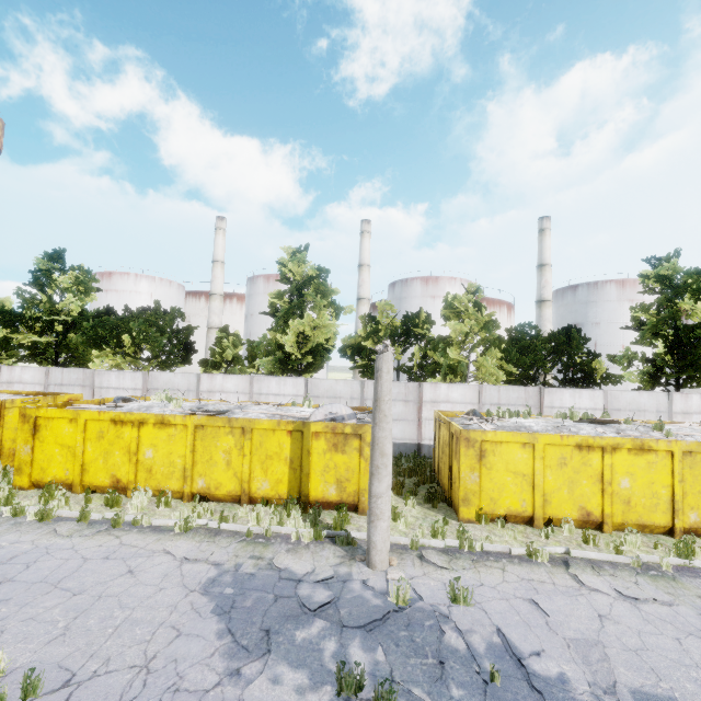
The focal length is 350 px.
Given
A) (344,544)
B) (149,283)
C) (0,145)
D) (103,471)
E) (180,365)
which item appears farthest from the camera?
(0,145)

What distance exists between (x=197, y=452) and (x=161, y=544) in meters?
3.00

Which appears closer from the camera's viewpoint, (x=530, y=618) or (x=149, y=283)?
(x=530, y=618)

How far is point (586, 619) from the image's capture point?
6.17 m

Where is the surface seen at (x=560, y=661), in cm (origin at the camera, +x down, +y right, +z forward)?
(464, 314, 524)

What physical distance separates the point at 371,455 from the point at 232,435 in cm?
511

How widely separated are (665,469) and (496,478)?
4539mm

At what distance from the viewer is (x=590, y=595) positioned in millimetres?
6902

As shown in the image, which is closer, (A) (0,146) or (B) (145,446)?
(B) (145,446)

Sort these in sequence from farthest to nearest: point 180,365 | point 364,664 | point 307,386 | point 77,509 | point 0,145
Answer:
point 0,145 → point 180,365 → point 307,386 → point 77,509 → point 364,664

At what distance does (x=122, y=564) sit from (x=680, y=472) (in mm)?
14059

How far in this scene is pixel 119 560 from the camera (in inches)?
295

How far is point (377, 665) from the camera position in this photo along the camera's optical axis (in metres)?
5.07

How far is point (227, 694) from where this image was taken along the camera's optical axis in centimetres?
453

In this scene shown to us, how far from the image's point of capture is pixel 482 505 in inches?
396

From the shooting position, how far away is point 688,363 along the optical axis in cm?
1720

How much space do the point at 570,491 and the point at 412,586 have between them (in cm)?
578

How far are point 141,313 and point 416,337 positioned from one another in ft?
59.3

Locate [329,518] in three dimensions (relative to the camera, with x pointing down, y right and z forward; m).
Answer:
(4.78, -0.61, 9.97)

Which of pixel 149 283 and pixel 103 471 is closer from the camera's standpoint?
pixel 103 471

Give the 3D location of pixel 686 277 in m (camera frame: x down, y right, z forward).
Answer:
(-3.98, 18.35, 19.16)

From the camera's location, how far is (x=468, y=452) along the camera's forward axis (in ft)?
33.2

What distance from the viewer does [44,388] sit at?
63.1ft
